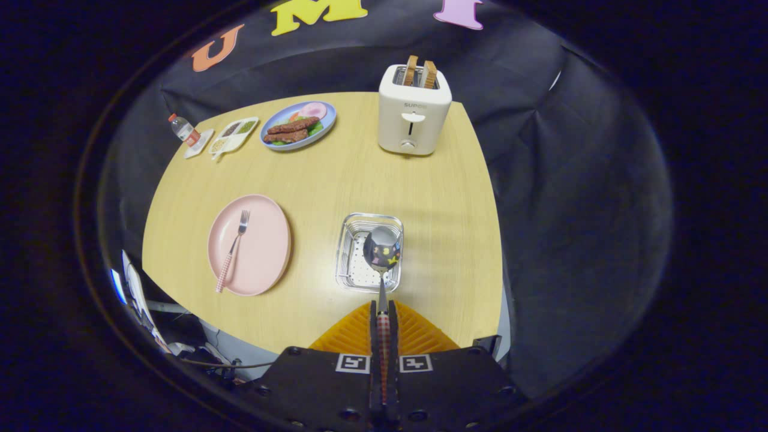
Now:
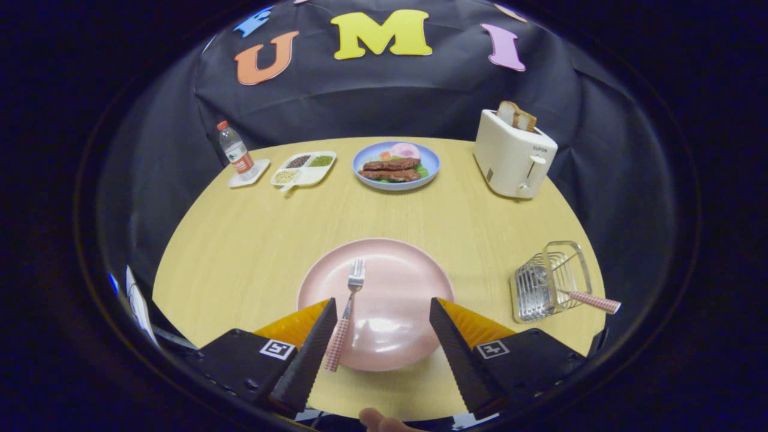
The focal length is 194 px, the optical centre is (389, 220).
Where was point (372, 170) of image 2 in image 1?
[273, 133]
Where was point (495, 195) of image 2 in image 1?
[382, 150]
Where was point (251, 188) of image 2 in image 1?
[198, 157]
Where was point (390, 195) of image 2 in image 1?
[283, 154]
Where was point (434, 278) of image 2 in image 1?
[283, 227]
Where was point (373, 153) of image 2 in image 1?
[284, 116]
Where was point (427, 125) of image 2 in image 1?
[356, 79]
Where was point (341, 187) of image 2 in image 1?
[252, 150]
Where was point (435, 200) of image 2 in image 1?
[316, 157]
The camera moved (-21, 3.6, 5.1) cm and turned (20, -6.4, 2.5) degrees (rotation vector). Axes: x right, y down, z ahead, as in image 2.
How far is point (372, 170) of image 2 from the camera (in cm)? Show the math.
Match in image 1: (273, 133)
Lens distortion: too large to triangulate
Depth ≈ 40.3 cm
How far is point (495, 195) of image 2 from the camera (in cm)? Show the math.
Match in image 1: (382, 150)
Lens distortion: too large to triangulate
Depth ≈ 38.4 cm
